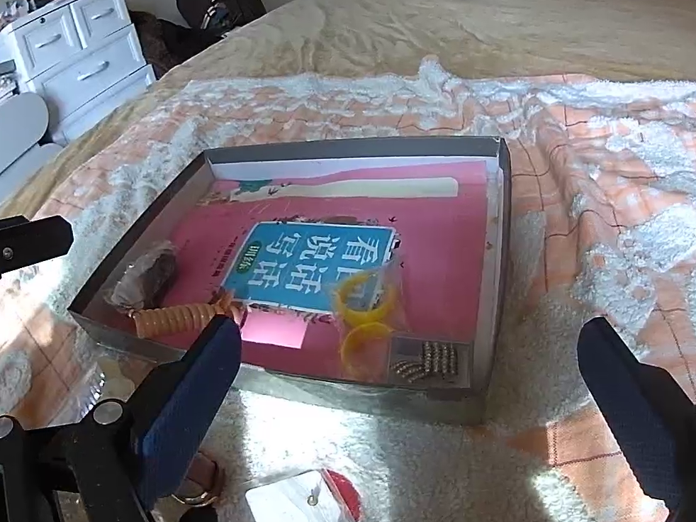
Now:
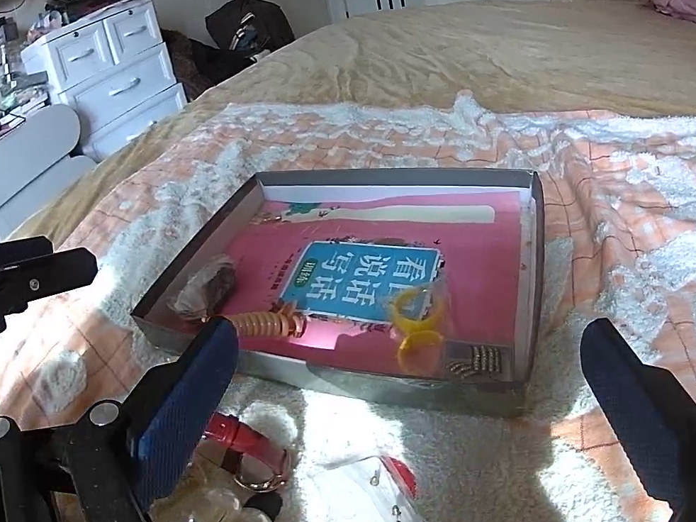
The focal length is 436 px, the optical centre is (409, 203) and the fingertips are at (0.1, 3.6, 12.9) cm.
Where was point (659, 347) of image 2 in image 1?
[647, 340]
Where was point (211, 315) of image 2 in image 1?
[152, 307]
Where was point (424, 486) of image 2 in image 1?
[369, 507]
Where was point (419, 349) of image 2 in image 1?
[366, 344]
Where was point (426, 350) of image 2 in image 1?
[373, 346]
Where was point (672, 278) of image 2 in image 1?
[661, 257]
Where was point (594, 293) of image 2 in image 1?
[569, 277]
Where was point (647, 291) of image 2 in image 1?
[631, 274]
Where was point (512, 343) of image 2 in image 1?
[472, 338]
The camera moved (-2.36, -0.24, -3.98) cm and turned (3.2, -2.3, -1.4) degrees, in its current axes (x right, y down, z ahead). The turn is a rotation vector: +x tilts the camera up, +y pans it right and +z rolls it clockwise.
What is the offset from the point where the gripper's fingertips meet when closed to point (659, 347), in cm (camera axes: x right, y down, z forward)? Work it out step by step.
In image 1: (647, 340)
Lens distortion: too large to triangulate
Depth ≈ 23.5 cm
Right of the camera ≈ 16.0 cm
Down from the camera ≈ 9.2 cm
From the fingertips = (right, down, depth) - fingertips = (16.0, 9.2, 23.5) - (0.1, 3.6, 12.9) = (15.9, 5.6, 10.6) cm
Between the fingers? no
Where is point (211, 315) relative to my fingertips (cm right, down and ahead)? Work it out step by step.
In image 1: (152, 307)
Lens distortion: too large to triangulate
Depth ≈ 32.1 cm
Right of the camera ≈ -16.2 cm
Down from the camera ≈ 9.1 cm
From the fingertips = (right, down, depth) - fingertips = (-16.2, 9.1, 32.1) - (0.1, 3.6, 12.9) = (-16.3, 5.5, 19.2) cm
Between the fingers? no
